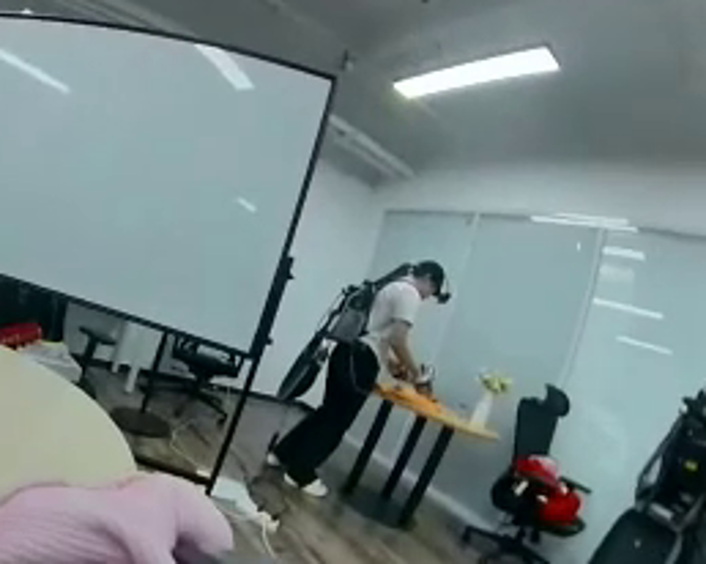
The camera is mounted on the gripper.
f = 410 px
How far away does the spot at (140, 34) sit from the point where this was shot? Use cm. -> Approximately 109.5cm.
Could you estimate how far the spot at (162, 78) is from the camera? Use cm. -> The spot at (162, 78) sits about 111.7cm away.
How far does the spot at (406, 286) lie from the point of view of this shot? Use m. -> Depth: 2.527m.
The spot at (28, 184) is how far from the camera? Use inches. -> Roughly 38.6in from the viewpoint.
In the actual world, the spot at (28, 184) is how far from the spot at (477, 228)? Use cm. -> It's about 358.0cm.
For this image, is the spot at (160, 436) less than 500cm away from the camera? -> yes
